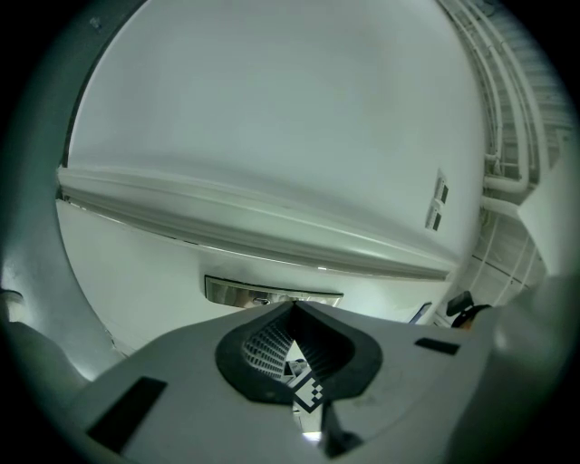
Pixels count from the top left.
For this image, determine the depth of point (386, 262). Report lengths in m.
0.345 m

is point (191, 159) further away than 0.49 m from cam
No

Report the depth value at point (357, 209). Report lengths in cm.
29.7 cm

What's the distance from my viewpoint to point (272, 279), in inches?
10.8 in

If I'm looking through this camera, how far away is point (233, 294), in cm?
26.8 cm

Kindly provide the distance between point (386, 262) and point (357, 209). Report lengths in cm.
19.1 cm

